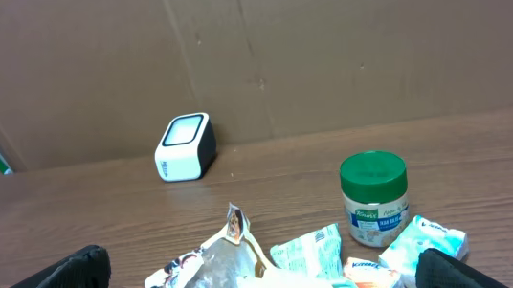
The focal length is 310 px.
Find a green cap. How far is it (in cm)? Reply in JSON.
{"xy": [372, 170], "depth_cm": 31.6}
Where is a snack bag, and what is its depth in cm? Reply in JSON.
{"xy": [377, 279], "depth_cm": 26.3}
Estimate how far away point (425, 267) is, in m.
0.092
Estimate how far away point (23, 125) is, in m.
0.837
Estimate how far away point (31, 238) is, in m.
0.524
